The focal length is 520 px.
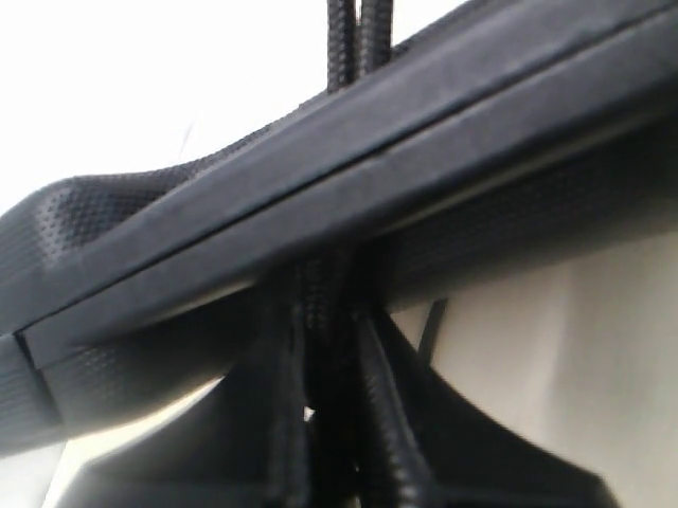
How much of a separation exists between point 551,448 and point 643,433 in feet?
0.117

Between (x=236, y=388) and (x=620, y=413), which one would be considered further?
(x=620, y=413)

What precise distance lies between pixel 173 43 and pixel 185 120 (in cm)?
7.3

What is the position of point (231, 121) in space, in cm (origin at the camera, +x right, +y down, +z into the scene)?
(-9.9, -10.2, 48.6)

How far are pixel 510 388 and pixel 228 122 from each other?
354 mm

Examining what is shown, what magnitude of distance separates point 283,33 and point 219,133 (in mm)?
110

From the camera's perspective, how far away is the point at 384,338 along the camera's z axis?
9.6 centimetres

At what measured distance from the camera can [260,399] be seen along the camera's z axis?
2.96 inches

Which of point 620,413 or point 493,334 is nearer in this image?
point 620,413

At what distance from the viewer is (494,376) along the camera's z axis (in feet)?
0.800

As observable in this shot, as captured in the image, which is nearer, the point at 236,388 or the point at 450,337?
the point at 236,388

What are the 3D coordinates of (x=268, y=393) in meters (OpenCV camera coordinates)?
(-0.010, 0.024, 0.078)

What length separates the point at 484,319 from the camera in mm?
257

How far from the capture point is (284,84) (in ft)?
1.486

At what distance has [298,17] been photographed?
479mm

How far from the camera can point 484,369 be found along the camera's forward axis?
0.813ft

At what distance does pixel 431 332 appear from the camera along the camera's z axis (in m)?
0.270

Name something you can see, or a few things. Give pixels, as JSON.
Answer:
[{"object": "black cord", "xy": [375, 34]}]
